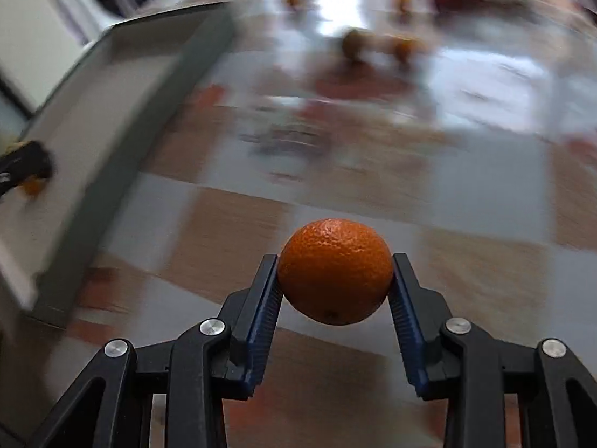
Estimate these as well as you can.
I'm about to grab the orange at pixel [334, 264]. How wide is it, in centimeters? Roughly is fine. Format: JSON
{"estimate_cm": 4}
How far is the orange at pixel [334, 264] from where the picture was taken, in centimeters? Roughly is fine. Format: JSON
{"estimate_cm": 10}
